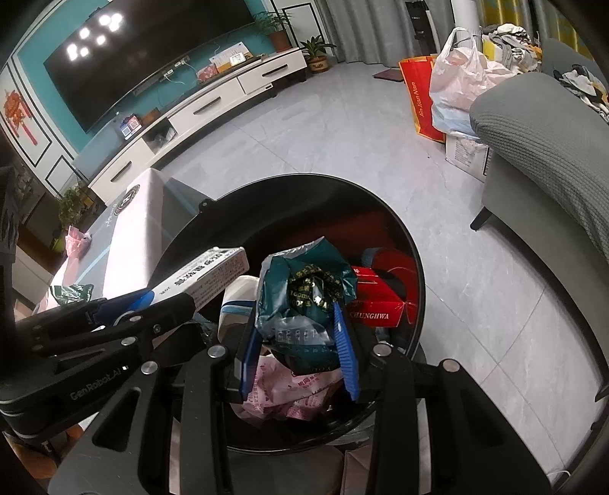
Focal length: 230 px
What's the distance to the surface at (x=178, y=195) from the camera position? Write numbers in words.
Answer: four hundred eighty-nine millimetres
What's the distance to the surface at (x=416, y=155) from the camera position? Write numbers in words.
Answer: seven hundred seventy-seven millimetres
What's the distance to the surface at (x=137, y=219) from the camera position? Write numbers in words.
Answer: three hundred two millimetres
What's the distance to the surface at (x=295, y=411) from the camera position? Write numbers in words.
Answer: one hundred sixty-six millimetres
What's the distance to the surface at (x=259, y=65) from the camera position? Write numbers in words.
Answer: one thousand four hundred ten millimetres
